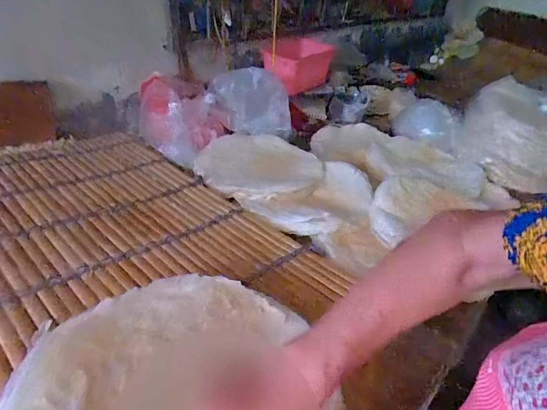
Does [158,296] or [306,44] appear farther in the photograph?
[306,44]

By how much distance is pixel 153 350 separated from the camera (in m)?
0.49

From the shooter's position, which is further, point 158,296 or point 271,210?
point 271,210

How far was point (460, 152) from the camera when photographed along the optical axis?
1350 mm

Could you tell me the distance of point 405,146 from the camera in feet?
4.58

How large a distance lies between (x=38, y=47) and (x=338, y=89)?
1091 millimetres

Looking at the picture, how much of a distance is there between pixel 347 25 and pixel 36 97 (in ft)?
4.60

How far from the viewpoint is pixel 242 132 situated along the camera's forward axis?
1280mm

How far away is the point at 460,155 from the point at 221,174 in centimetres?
89.3

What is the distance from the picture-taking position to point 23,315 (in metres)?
0.54

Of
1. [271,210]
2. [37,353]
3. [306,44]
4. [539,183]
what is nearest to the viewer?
[37,353]

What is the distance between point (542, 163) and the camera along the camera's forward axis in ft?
4.08

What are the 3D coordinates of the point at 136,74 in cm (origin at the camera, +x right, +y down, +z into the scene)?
(-44.2, -42.3, 118.1)

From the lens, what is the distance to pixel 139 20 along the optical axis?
1140 millimetres

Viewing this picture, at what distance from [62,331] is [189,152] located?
69.4cm

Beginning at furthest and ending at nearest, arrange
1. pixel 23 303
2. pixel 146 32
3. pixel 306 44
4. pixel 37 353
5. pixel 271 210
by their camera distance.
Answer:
1. pixel 306 44
2. pixel 146 32
3. pixel 271 210
4. pixel 23 303
5. pixel 37 353

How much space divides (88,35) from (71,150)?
34.7 centimetres

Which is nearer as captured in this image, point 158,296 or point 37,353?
point 37,353

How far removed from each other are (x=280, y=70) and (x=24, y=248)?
45.25 inches

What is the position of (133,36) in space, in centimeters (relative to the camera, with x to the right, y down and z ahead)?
(-44.1, -53.3, 115.3)

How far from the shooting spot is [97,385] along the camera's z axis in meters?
0.43

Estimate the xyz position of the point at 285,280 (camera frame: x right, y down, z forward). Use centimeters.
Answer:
(2.3, 14.3, 69.4)

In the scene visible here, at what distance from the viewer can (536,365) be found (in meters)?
0.17
